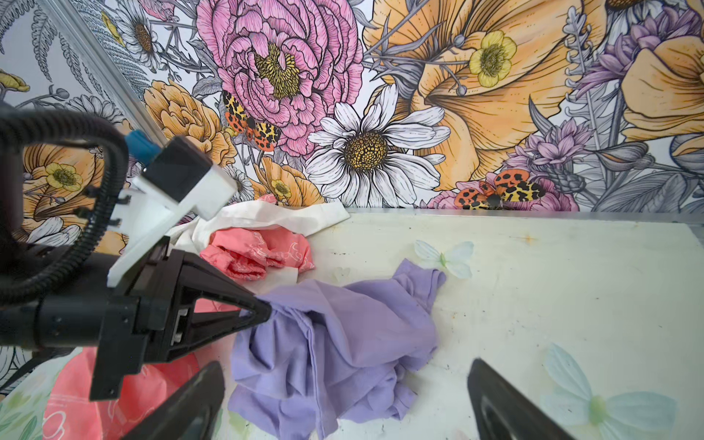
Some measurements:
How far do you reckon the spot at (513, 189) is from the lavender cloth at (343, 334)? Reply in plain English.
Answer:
They're about 43.4 centimeters apart.
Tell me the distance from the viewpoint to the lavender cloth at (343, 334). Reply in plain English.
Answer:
That's 24.5 centimeters.
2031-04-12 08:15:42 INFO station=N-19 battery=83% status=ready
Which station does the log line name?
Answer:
The log line names station N-19.
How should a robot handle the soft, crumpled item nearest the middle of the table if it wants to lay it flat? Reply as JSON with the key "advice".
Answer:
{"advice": "Pinch it by an edge or corner, lift it gently so the folds fall open, then lower it and smooth it out."}
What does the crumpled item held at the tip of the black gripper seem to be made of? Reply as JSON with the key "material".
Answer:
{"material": "fabric"}
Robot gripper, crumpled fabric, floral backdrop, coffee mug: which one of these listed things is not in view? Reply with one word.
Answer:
Mug
